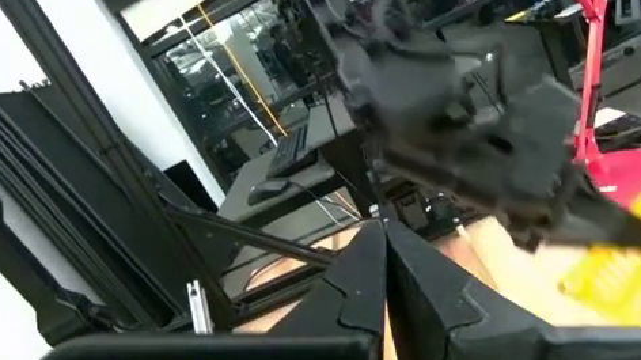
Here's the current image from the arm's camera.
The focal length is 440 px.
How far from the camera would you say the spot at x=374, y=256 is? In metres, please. 0.083 metres
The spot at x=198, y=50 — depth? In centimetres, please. 347.2 centimetres
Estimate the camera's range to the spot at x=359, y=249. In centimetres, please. 8.6 centimetres
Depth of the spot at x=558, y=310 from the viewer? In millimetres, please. 450 millimetres
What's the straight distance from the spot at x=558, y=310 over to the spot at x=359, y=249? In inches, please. 17.9 inches
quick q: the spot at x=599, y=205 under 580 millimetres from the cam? yes
